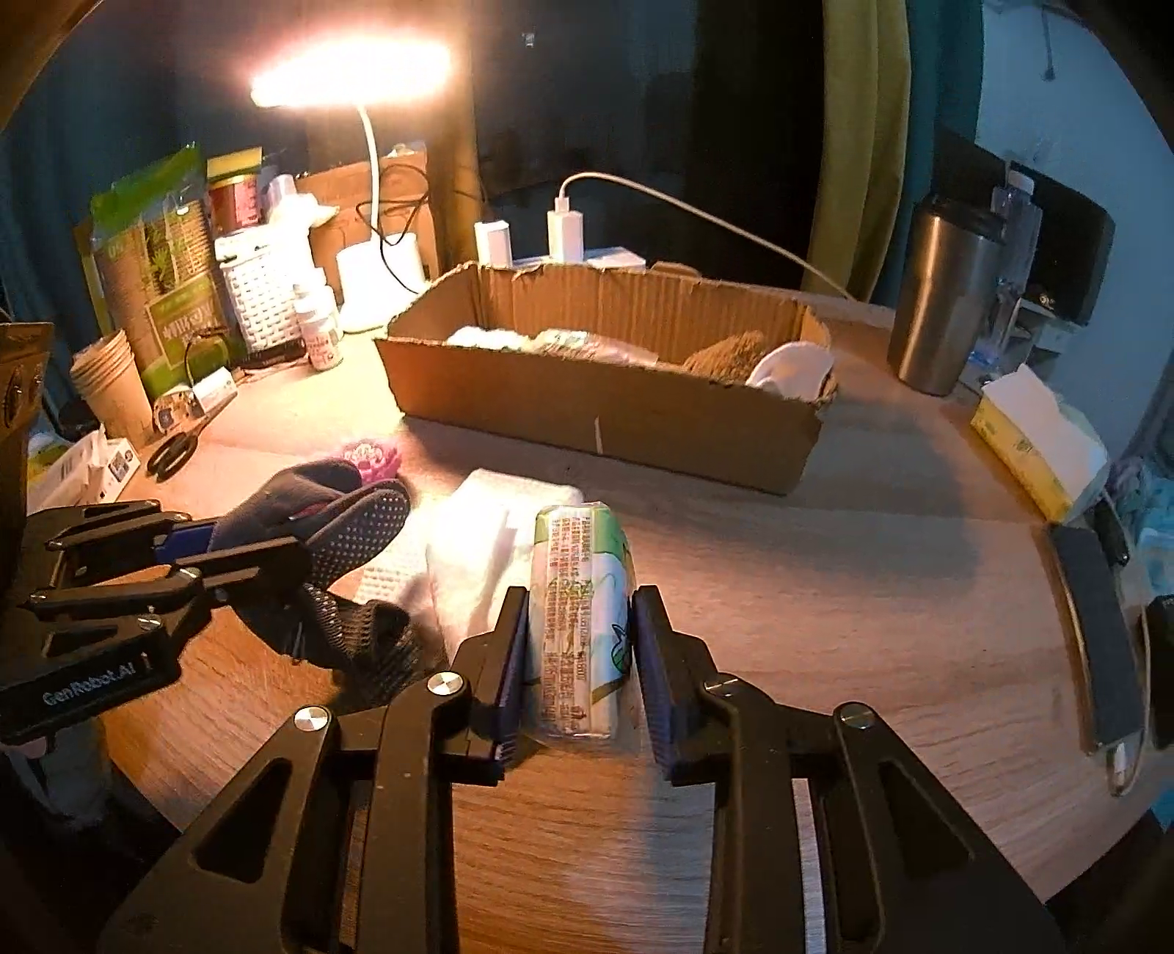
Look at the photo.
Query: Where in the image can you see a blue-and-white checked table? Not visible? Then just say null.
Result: null
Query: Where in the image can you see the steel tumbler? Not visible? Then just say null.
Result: (x=947, y=294)
